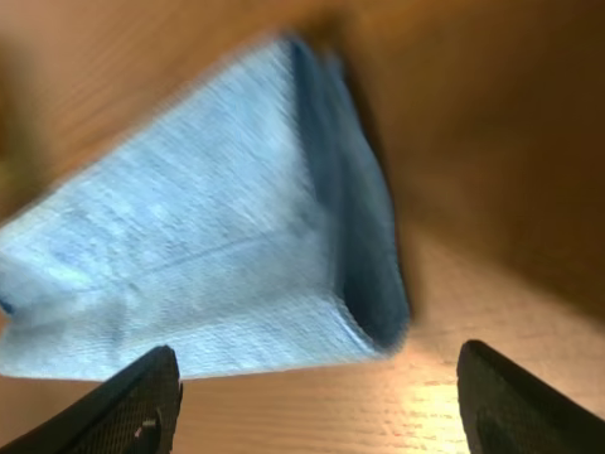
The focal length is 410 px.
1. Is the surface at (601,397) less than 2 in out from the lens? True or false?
false
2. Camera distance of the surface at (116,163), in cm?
18.2 cm
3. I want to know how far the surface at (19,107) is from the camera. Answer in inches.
12.2 in
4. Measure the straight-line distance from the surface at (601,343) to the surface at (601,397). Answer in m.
0.015 m
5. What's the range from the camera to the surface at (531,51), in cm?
11.0 cm
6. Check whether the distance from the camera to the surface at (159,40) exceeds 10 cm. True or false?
true
